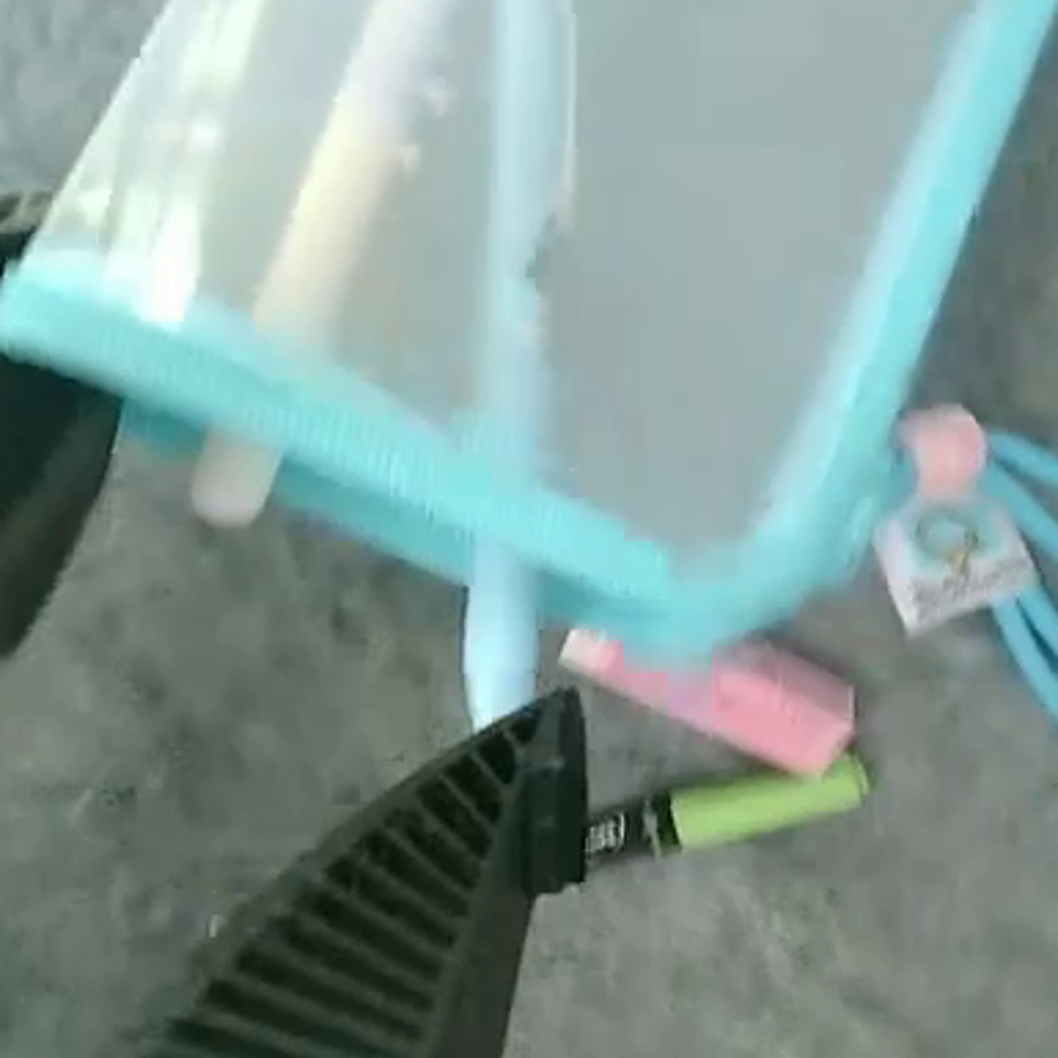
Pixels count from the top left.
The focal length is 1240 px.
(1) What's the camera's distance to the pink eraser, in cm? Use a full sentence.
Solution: The pink eraser appears at a camera distance of 25.2 centimetres.
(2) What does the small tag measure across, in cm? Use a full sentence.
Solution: To fit around the small tag, the fingers should spread 2.8 centimetres.
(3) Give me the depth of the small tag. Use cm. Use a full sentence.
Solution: From the viewpoint of this photo, the small tag is 25.5 centimetres away.
